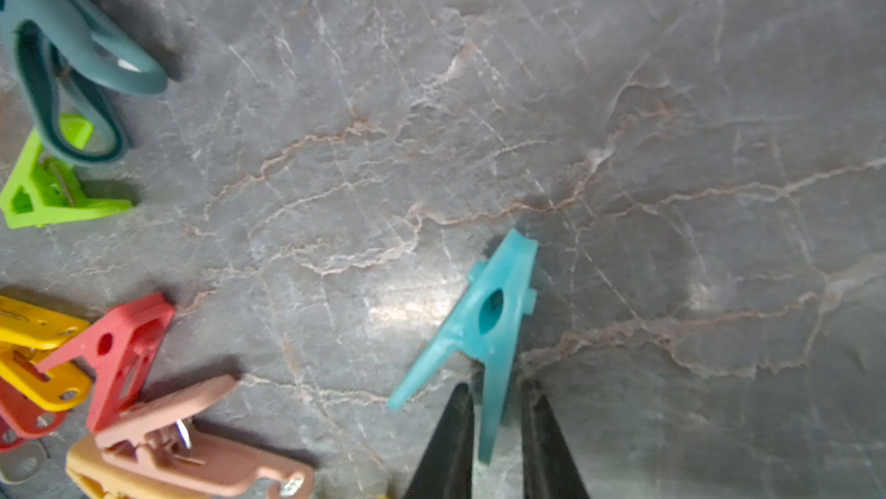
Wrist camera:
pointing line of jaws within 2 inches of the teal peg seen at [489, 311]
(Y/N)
Y.
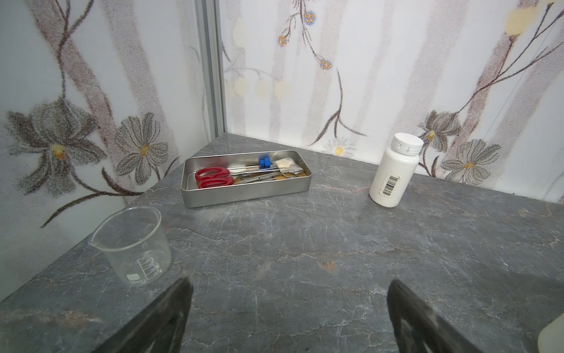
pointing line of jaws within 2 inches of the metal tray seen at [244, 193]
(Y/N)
N.
